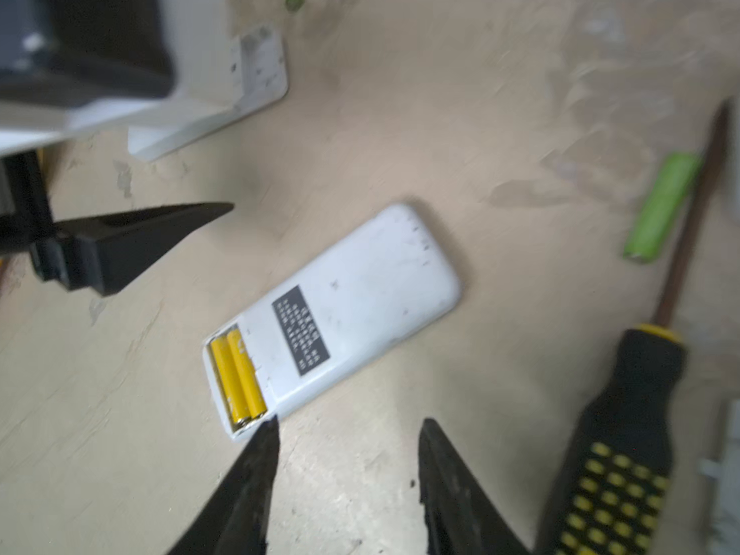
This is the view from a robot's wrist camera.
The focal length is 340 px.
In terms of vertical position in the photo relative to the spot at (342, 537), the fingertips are further up.
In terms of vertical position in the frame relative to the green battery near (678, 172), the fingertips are further down.
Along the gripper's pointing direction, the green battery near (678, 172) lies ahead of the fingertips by 7 centimetres.
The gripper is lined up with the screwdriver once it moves 8 centimetres to the right and 3 centimetres down.
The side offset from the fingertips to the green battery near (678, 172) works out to 13 centimetres to the right.
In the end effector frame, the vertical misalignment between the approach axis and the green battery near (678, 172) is 5 centimetres up.
